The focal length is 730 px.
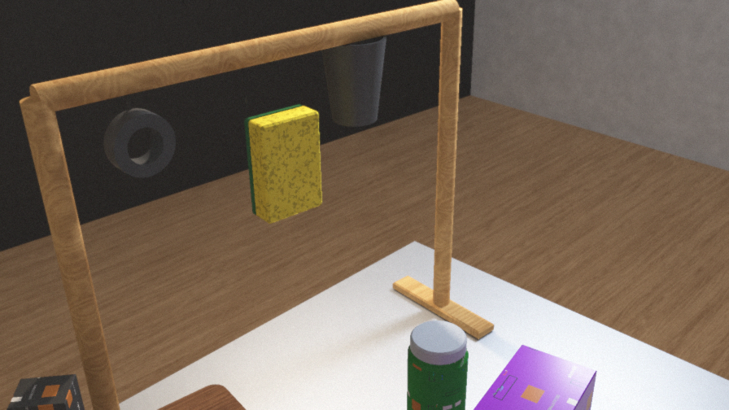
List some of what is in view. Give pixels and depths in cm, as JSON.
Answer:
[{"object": "jar", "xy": [437, 367], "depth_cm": 69.8}, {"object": "cup", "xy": [355, 80], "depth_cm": 73.3}, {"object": "sponge", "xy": [284, 162], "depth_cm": 68.2}]

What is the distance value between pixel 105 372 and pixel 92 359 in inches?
0.79

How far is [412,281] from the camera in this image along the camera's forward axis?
1.029m

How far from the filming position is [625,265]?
108.95 inches

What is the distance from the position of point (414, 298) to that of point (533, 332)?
16.6cm

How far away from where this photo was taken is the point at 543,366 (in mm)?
580

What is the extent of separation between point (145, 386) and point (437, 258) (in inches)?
60.76

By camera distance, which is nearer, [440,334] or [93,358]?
[93,358]

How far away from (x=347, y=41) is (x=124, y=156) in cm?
24.8

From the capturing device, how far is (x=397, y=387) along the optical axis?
2.779 ft

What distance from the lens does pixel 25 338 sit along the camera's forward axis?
7.934 feet

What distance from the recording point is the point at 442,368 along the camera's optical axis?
2.287ft

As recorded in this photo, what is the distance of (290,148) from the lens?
0.681 m

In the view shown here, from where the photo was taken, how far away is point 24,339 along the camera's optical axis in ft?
7.921

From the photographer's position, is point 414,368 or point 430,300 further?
point 430,300

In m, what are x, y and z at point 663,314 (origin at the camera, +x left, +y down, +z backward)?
(-1.023, 0.374, -2.481)

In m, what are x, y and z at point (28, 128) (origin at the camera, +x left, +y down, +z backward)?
(0.251, -0.057, -0.542)
